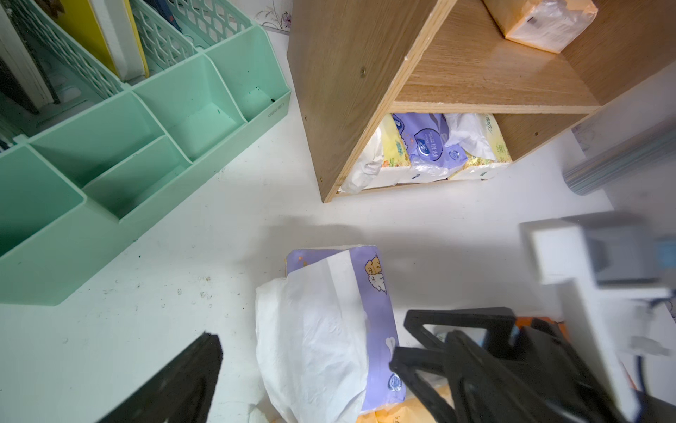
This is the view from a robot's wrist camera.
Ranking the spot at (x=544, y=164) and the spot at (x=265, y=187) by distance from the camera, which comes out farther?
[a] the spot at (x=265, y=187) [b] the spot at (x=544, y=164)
[b]
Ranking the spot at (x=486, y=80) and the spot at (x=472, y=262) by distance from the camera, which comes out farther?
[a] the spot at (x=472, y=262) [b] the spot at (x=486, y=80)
[a]
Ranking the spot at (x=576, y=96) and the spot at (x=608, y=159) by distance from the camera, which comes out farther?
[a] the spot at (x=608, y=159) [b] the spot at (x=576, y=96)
[a]
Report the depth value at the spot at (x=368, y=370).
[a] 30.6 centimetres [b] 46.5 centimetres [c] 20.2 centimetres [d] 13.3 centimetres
[c]
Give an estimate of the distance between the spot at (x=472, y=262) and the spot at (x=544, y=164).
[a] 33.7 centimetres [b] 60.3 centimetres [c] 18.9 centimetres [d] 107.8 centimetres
[a]
